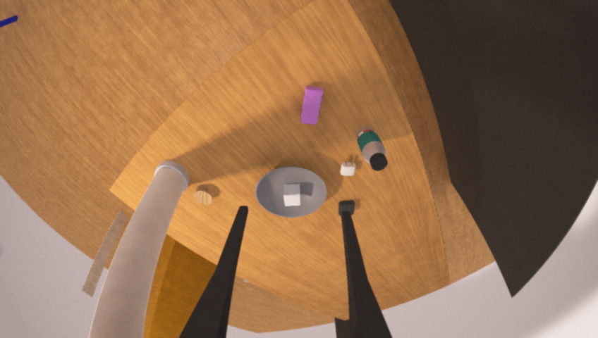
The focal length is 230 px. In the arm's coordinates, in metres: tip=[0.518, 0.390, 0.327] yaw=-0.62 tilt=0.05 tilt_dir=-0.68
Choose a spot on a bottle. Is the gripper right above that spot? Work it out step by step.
Bottle: at (371, 148)
Going straight down, the gripper lands at: (293, 77)
Gap right in the picture ≈ 0.140 m
Gap up in the picture ≈ -0.093 m
Picture right, in the arm's axes = (cos(yaw), sin(yaw)) = (cos(-0.62), sin(-0.62)) = (0.814, -0.581)
Picture up, in the arm's axes = (-sin(yaw), cos(yaw)) = (0.581, 0.814)
Move = gap right · picture right + gap up · picture up = 0.140 · (0.814, -0.581) + (-0.093) · (0.581, 0.814) = (0.060, -0.157) m
Goal = tip + move = (0.518, 0.390) + (0.060, -0.157) = (0.578, 0.233) m
Distance to move = √(0.060² + (-0.157)²) = 0.168 m
Lined up (within 0.02 m)? 0.168 ≥ 0.02, so no
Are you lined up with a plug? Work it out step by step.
Plug: at (348, 167)
Going straight down, the gripper lands at: (293, 77)
Gap right in the picture ≈ 0.122 m
Gap up in the picture ≈ -0.181 m
Picture right, in the arm's axes = (cos(yaw), sin(yaw)) = (cos(-0.62), sin(-0.62)) = (0.814, -0.581)
Picture up, in the arm's axes = (-sin(yaw), cos(yaw)) = (0.581, 0.814)
Move = gap right · picture right + gap up · picture up = 0.122 · (0.814, -0.581) + (-0.181) · (0.581, 0.814) = (-0.006, -0.218) m
Goal = tip + move = (0.518, 0.390) + (-0.006, -0.218) = (0.512, 0.172) m
Distance to move = √((-0.006)² + (-0.218)²) = 0.218 m
Lined up (within 0.02 m)? 0.218 ≥ 0.02, so no
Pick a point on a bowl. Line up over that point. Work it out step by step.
Bowl: at (275, 189)
Going straight down, the gripper lands at: (293, 77)
Gap right in the picture ≈ -0.033 m
Gap up in the picture ≈ -0.261 m
Picture right, in the arm's axes = (cos(yaw), sin(yaw)) = (cos(-0.62), sin(-0.62)) = (0.814, -0.581)
Picture up, in the arm's axes = (-sin(yaw), cos(yaw)) = (0.581, 0.814)
Move = gap right · picture right + gap up · picture up = -0.033 · (0.814, -0.581) + (-0.261) · (0.581, 0.814) = (-0.179, -0.193) m
Goal = tip + move = (0.518, 0.390) + (-0.179, -0.193) = (0.339, 0.197) m
Distance to move = √((-0.179)² + (-0.193)²) = 0.263 m
Lined up before the move (within 0.02 m)? 0.263 ≥ 0.02, so no
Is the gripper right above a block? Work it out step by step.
Block: at (311, 105)
Going straight down, the gripper lands at: (293, 77)
Gap right in the picture ≈ 0.033 m
Gap up in the picture ≈ -0.043 m
Picture right, in the arm's axes = (cos(yaw), sin(yaw)) = (cos(-0.62), sin(-0.62)) = (0.814, -0.581)
Picture up, in the arm's axes = (-sin(yaw), cos(yaw)) = (0.581, 0.814)
Move = gap right · picture right + gap up · picture up = 0.033 · (0.814, -0.581) + (-0.043) · (0.581, 0.814) = (0.002, -0.054) m
Goal = tip + move = (0.518, 0.390) + (0.002, -0.054) = (0.520, 0.336) m
Distance to move = √(0.002² + (-0.054)²) = 0.054 m
Lined up (within 0.02 m)? 0.054 ≥ 0.02, so no
